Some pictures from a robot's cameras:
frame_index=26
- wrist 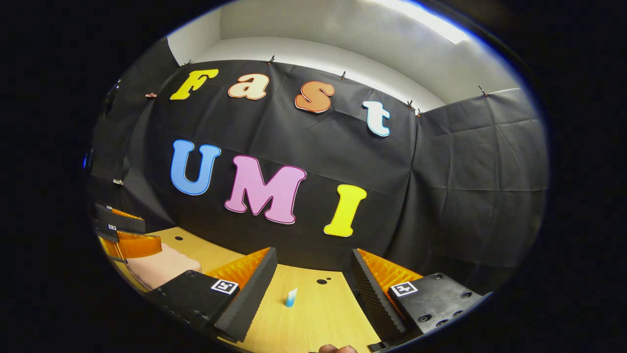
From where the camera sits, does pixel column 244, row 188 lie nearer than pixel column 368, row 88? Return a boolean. true
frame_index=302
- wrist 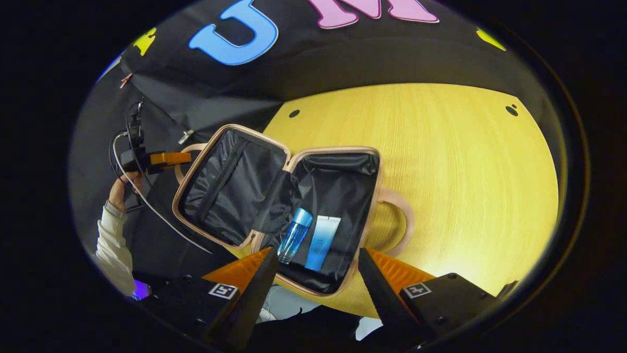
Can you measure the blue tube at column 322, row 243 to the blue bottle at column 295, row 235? The segment joining the blue tube at column 322, row 243 and the blue bottle at column 295, row 235 has a length of 6.6 cm.
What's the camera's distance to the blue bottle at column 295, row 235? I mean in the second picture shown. The depth of the blue bottle at column 295, row 235 is 35.8 cm.
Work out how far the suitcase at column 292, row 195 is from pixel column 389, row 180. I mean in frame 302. Between the suitcase at column 292, row 195 and pixel column 389, row 180, the distance is 24.4 cm.
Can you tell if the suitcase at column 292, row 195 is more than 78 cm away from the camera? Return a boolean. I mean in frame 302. false
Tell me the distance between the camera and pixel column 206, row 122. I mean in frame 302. The photo places pixel column 206, row 122 at a depth of 64.5 cm.
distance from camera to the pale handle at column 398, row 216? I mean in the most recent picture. Looking through the camera, the pale handle at column 398, row 216 is about 31.1 cm away.
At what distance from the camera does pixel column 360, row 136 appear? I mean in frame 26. From the lens, pixel column 360, row 136 is about 78.1 cm away.
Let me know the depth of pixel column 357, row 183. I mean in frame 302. In camera coordinates, pixel column 357, row 183 has a depth of 37.6 cm.
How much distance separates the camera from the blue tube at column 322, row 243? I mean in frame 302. The estimated depth of the blue tube at column 322, row 243 from the camera is 33.7 cm.
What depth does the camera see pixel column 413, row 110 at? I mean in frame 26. The distance between the lens and pixel column 413, row 110 is 89.7 cm.
